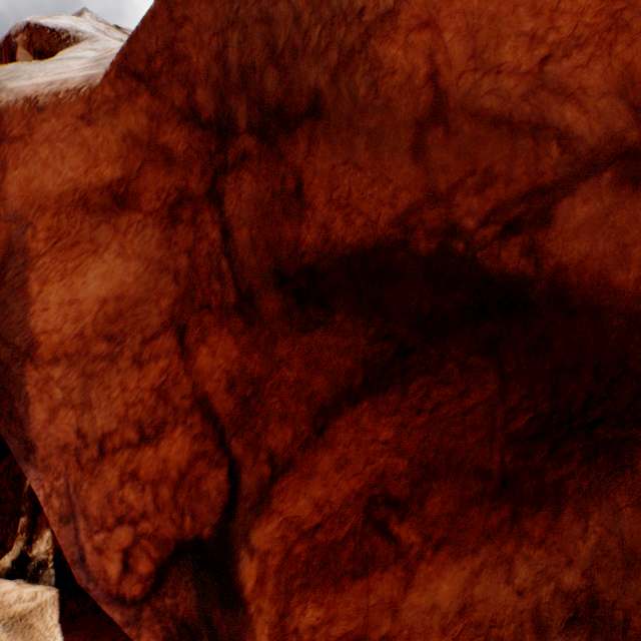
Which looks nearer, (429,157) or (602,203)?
(602,203)

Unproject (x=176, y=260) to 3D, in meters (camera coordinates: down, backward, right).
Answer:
(-0.55, -2.94, -1.32)

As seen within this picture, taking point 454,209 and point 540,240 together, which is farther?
point 454,209

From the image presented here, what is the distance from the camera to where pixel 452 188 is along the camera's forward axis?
1622 millimetres

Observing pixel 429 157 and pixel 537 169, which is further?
pixel 429 157

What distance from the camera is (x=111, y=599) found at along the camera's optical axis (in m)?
2.70

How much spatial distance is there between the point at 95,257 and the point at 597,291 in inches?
152

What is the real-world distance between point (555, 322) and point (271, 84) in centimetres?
208

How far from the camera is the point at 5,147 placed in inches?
129

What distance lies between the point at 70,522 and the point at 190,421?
1792 mm

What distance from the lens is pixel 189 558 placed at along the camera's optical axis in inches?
90.4

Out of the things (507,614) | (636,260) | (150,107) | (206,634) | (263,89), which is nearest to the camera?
(636,260)

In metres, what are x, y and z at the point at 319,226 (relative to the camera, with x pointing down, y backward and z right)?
(-0.58, -1.99, 0.00)

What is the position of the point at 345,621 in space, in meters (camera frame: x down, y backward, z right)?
(1.59, -1.69, 0.13)

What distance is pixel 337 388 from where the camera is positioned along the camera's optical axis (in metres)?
1.96

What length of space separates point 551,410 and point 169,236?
318 centimetres

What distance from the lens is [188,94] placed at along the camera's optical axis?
2.58m

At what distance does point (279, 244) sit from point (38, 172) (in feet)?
9.52

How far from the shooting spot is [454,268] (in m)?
1.66

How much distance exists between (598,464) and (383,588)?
1196mm

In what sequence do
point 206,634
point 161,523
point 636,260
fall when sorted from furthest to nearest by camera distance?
point 161,523 > point 206,634 > point 636,260

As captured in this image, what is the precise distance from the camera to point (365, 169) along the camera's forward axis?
5.93 feet

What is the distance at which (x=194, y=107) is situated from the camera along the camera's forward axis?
8.43 ft
